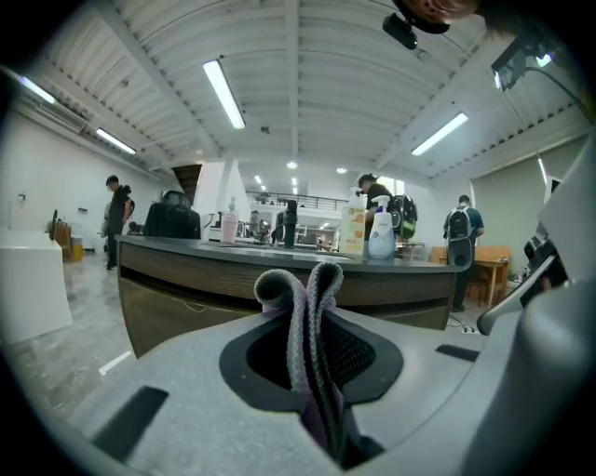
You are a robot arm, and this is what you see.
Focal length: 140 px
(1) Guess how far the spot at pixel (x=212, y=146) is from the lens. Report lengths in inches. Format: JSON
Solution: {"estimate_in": 101.3}
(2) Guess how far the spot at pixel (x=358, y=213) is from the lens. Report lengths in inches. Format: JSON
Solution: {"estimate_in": 23.1}
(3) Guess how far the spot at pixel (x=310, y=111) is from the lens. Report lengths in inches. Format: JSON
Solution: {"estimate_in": 72.3}
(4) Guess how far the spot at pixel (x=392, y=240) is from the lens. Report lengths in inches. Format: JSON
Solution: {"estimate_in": 12.9}
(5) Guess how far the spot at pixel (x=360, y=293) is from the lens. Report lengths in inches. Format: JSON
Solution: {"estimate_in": 8.0}
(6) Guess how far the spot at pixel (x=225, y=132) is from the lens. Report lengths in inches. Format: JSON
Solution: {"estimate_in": 91.4}
